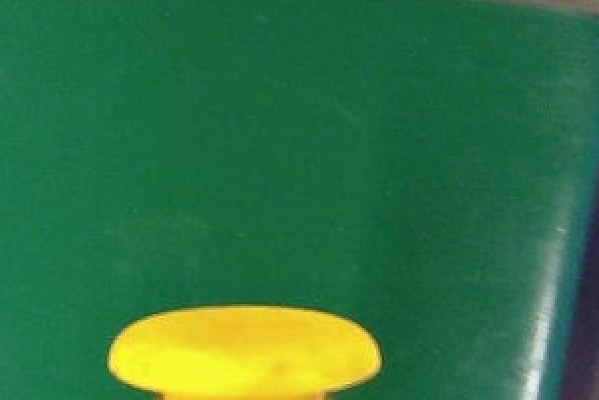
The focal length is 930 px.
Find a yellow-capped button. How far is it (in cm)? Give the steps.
Pixel: (230, 366)
Opposite edges: (109, 366), (380, 366)
Apparent size = 380 − 109 = 271 px
Actual size ≈ 4.2 cm
Distance from the camera = focal length × actual size ÷ apparent size = 930 × 4.2 ÷ 271 = 14.4 cm
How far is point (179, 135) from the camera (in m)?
0.235
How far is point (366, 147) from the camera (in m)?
0.239
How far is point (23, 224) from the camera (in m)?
0.235
